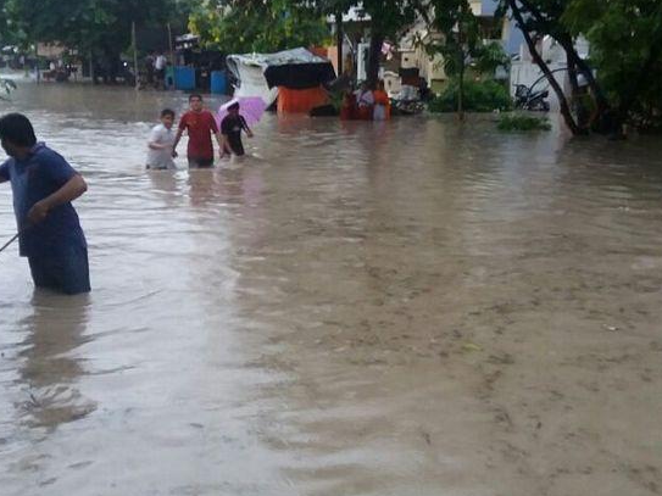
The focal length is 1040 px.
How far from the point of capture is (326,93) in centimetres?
3169

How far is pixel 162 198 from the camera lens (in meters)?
12.5

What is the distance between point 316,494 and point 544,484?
94 centimetres

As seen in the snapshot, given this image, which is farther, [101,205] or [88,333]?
[101,205]

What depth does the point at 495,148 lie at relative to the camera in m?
19.5

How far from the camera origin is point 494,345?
628 centimetres

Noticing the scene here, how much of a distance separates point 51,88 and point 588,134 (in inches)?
1286

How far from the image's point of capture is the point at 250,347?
20.6ft

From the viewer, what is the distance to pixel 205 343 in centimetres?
638

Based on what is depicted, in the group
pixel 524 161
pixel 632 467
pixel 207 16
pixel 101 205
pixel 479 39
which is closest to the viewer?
pixel 632 467

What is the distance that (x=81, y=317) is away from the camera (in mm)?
6984

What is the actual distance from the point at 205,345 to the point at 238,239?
11.9ft

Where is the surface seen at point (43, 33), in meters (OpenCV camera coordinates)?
(-14.14, -10.54, 50.76)

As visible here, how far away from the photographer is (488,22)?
37.2 m

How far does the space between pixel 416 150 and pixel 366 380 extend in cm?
1389

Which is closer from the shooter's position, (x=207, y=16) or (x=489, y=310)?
(x=489, y=310)

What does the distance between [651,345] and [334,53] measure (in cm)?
4265

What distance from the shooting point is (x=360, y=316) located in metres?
6.99

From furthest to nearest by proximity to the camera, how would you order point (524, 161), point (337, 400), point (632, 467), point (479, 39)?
point (479, 39), point (524, 161), point (337, 400), point (632, 467)

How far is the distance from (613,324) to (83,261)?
370cm

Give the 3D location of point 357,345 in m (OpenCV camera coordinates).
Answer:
(0.16, 0.59, 6.29)

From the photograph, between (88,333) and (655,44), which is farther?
(655,44)

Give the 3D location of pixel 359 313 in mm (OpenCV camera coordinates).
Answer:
(190, 447, 7052)
